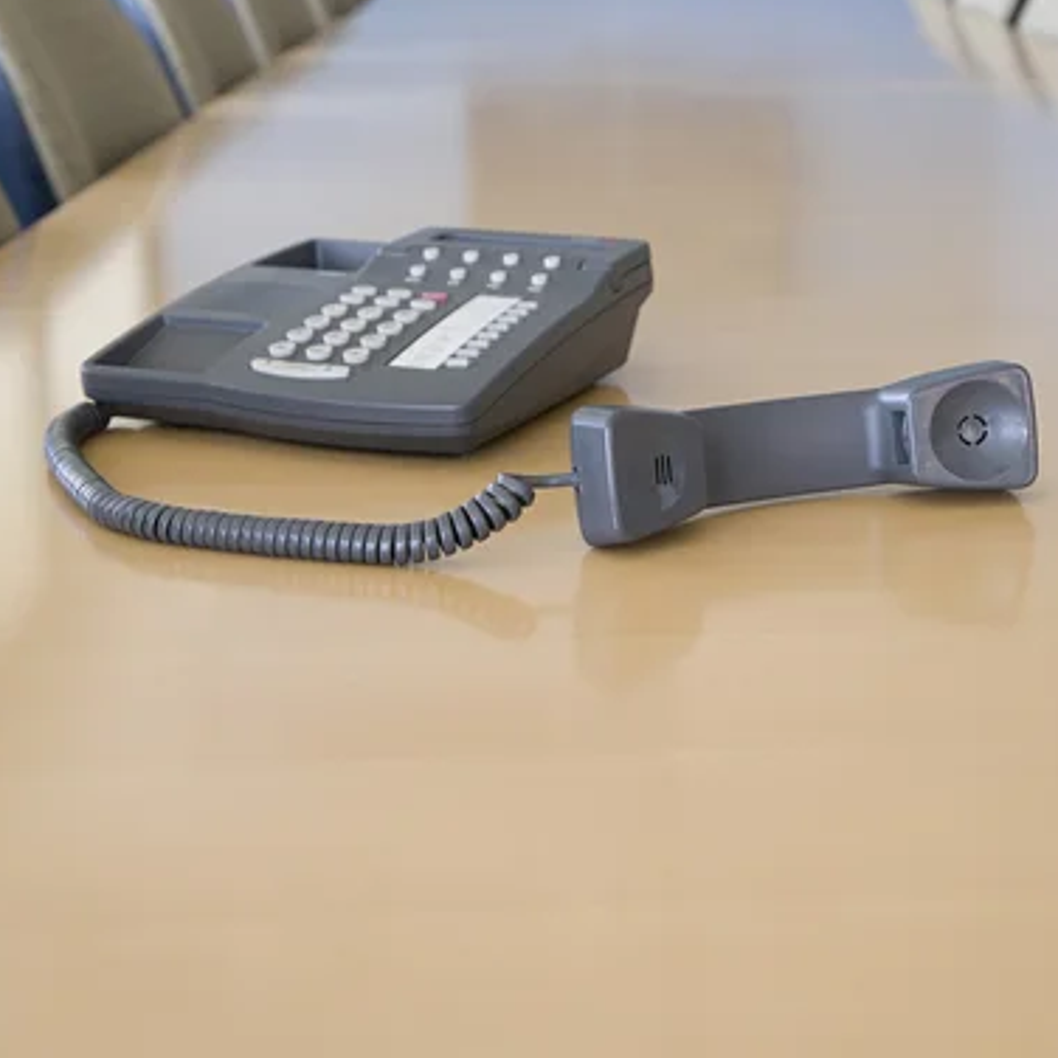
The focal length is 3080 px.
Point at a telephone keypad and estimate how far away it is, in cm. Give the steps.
Position in the image: (412, 308)
Endpoints: (257, 361), (561, 268)
Span in pixels = sqrt((561 - 257)**2 + (361 - 268)**2) = 318 px
Physical span ~ 15.7 cm
Depth = focal length * physical span / span in pixels = 3080 * 15.7 / 318 = 152.1 cm
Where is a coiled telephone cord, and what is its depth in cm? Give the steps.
Position in the image: (265, 527)
Endpoints: (57, 482), (575, 482)
Span in pixels = 575 - 57 = 518 px
Physical span ~ 22.6 cm
Depth = focal length * physical span / span in pixels = 3080 * 22.6 / 518 = 134.4 cm
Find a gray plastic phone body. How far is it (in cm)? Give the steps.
Position in the image: (375, 386)
Endpoints: (83, 381), (645, 296)
Span in pixels = sqrt((645 - 83)**2 + (381 - 296)**2) = 568 px
Physical span ~ 28.1 cm
Depth = focal length * physical span / span in pixels = 3080 * 28.1 / 568 = 152.4 cm
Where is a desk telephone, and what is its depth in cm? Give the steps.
Position in the image: (485, 381)
Endpoints: (88, 372), (1034, 431)
Span in pixels = sqrt((1034 - 88)**2 + (431 - 372)**2) = 948 px
Physical span ~ 45.2 cm
Depth = focal length * physical span / span in pixels = 3080 * 45.2 / 948 = 146.9 cm
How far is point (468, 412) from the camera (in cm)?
144.0
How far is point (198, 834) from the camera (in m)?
1.105
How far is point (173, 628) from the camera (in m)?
1.267
